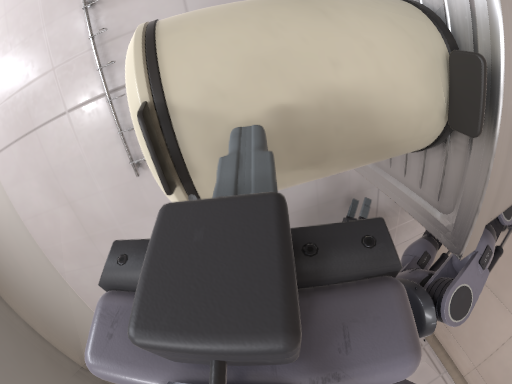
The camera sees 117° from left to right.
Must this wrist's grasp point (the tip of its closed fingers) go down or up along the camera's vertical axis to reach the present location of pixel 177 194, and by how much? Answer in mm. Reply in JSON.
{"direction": "down", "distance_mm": 32}

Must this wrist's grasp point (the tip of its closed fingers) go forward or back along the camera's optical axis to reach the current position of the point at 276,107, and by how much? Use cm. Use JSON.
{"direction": "forward", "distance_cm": 3.7}

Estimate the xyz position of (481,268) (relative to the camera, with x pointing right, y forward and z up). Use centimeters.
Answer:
(59.1, 44.7, -20.1)

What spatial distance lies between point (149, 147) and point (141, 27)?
0.435 feet

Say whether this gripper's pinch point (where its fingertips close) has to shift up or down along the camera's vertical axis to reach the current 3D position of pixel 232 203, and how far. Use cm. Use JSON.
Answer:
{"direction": "down", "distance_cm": 3.2}

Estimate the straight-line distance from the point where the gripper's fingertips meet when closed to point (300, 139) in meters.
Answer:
0.073

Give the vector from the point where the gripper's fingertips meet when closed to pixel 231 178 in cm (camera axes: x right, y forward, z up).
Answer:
(-0.7, -4.4, -2.4)

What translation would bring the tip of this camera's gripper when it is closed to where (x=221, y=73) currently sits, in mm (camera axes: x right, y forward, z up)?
(-23, 23, 62)

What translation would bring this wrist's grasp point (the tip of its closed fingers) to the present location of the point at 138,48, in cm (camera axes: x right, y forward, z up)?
(-9.6, 1.6, 9.1)

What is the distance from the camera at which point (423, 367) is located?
1.259 m

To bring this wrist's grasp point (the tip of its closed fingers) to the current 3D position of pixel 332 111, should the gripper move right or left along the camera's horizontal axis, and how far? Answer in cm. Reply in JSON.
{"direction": "right", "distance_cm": 7.0}

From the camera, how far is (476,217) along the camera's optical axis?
24.8 cm

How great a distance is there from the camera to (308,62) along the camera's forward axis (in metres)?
0.185

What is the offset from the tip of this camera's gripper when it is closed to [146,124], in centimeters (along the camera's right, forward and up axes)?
(-7.2, 0.2, 1.7)

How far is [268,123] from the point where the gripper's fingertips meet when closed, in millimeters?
51

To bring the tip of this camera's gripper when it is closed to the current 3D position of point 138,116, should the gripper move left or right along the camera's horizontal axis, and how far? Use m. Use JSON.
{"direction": "left", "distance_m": 0.077}

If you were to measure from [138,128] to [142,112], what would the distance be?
3.6 centimetres

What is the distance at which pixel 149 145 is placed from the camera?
0.163 meters

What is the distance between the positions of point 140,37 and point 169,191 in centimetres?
14.1

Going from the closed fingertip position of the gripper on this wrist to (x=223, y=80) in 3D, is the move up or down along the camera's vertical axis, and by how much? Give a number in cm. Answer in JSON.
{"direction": "up", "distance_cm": 5.6}
